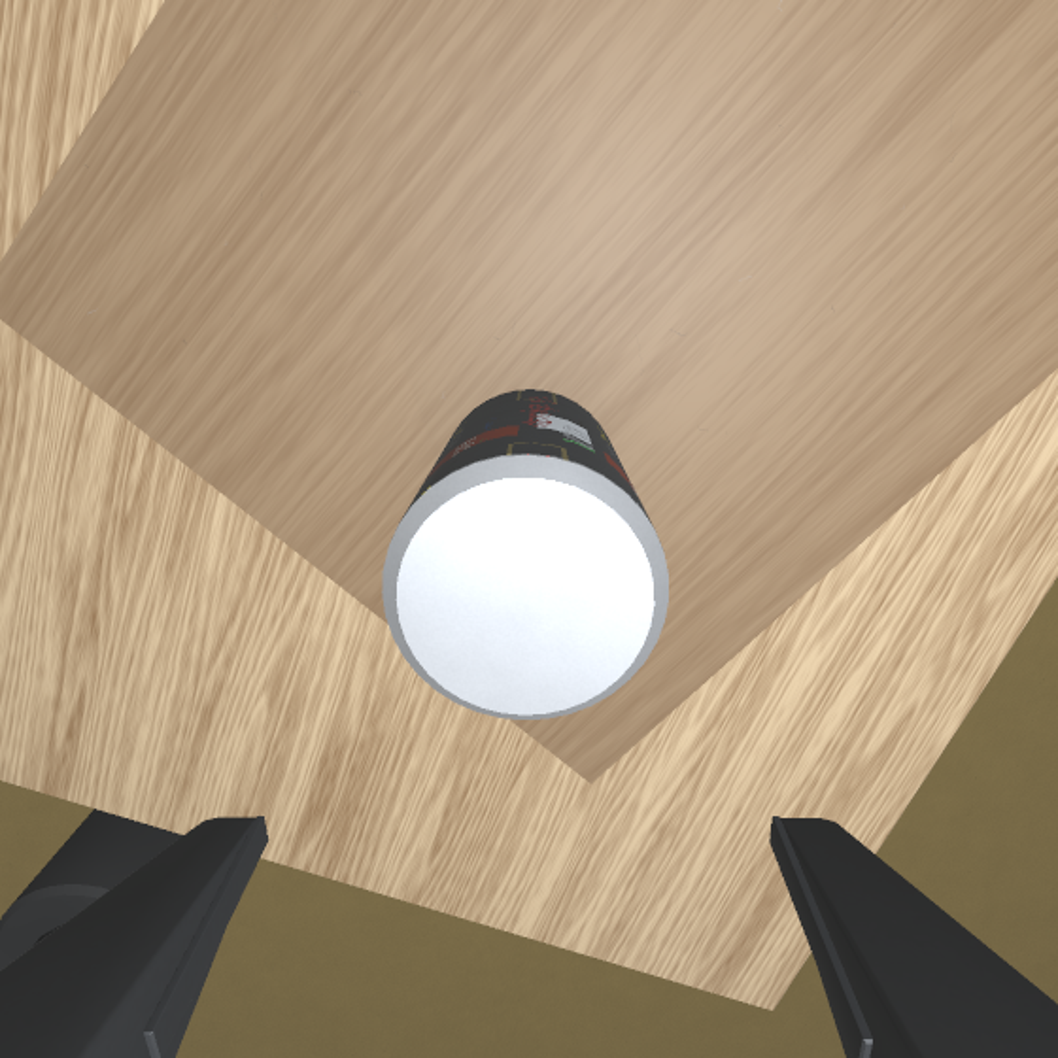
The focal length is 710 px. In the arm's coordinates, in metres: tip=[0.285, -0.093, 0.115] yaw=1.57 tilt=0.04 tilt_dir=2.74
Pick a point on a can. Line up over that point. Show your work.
Can: at (526, 563)
Where the gripper would land: (524, 603)
Offset right in the image ~ 0.001 m
Offset up in the image ~ 0.009 m
Image right, in the arm's axes = (cos(yaw), sin(yaw)) = (cos(1.57), sin(1.57)) = (0.001, 1.000)
Image up, in the arm's axes = (-sin(yaw), cos(yaw)) = (-1.000, 0.001)
Move = offset right * image right + offset up * image up = 0.001 * (0.001, 1.000) + 0.009 * (-1.000, 0.001) = (-0.009, 0.001) m
Goal = tip + move = (0.285, -0.093) + (-0.009, 0.001) = (0.276, -0.092) m
Length of the move = sqrt((-0.009)**2 + 0.001**2) = 0.009 m
Already lined up (within 0.02 m)? 0.009 < 0.02, so yes
